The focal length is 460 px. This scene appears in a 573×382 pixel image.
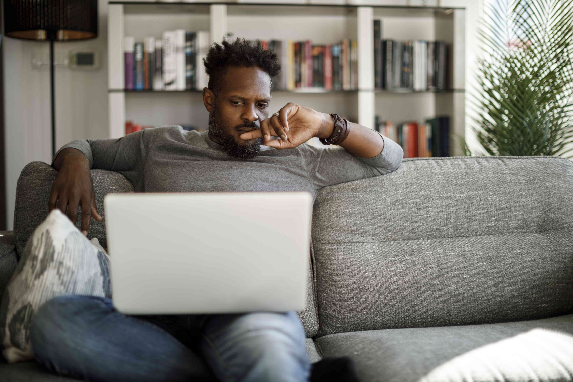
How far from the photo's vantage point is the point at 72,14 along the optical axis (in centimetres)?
245

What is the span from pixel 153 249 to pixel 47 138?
8.32 feet

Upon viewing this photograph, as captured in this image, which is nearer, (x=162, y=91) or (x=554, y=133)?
(x=554, y=133)

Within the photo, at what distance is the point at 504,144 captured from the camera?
236 centimetres

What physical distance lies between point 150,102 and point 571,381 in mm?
2667

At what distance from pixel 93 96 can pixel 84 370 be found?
2.42m

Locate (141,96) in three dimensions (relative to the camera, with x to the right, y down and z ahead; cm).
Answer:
(-93, -61, 297)

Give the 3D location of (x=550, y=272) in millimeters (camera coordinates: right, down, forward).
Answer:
(786, 242, 1377)

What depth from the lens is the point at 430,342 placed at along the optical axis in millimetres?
1104

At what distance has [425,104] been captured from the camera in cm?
315

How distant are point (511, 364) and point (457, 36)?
7.80ft

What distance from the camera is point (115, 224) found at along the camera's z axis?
0.80m

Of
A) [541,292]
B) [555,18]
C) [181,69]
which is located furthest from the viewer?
[181,69]

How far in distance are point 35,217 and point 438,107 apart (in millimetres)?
2560

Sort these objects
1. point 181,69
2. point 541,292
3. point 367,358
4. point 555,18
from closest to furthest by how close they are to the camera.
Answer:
point 367,358, point 541,292, point 555,18, point 181,69

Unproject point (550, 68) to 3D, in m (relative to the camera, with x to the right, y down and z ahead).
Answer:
(1.28, -0.60, 2.25)

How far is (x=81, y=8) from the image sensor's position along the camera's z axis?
2471mm

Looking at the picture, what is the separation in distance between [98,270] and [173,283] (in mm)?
317

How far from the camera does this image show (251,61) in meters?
1.57

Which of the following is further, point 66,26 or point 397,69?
point 397,69

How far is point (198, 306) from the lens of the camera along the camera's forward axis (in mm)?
841

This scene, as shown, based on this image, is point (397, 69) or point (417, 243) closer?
point (417, 243)

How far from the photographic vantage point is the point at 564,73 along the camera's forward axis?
2.24 meters
